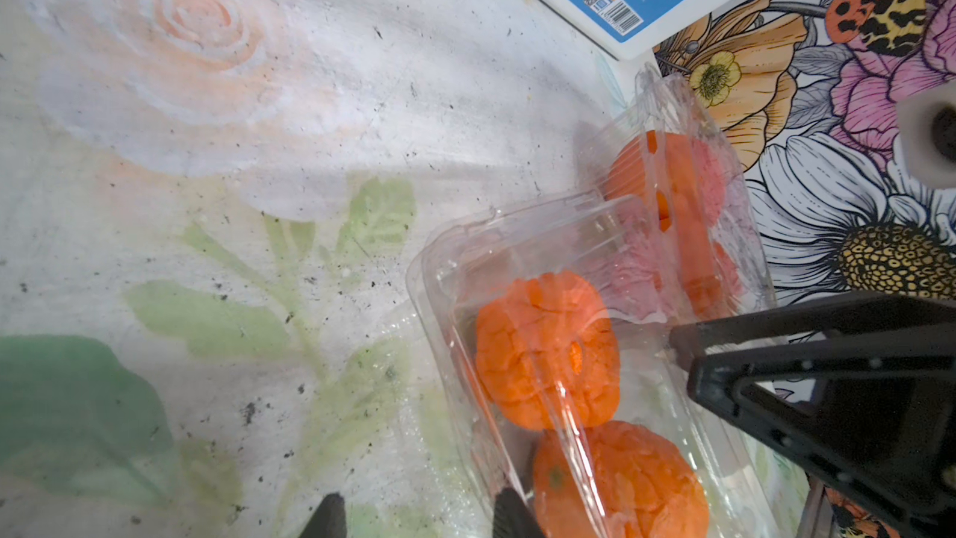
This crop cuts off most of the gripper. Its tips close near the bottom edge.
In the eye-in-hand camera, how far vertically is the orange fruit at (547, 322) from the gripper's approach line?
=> Up: 5 millimetres
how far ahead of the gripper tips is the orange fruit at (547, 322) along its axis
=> 73 millimetres
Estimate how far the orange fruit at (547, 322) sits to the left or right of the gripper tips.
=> Right: 48 millimetres
